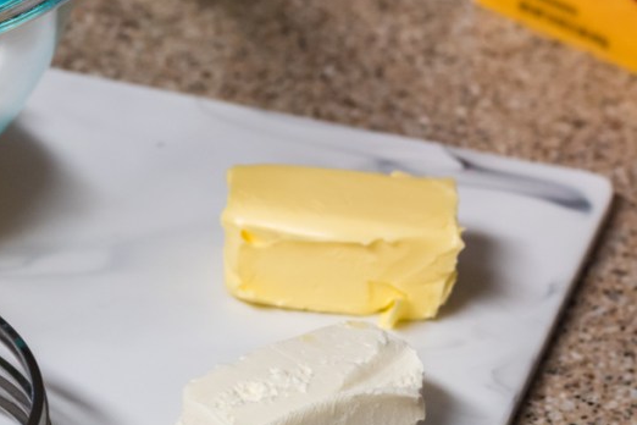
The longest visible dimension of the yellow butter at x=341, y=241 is 2.6 inches.
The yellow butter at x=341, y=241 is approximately 1.5 inches in width.
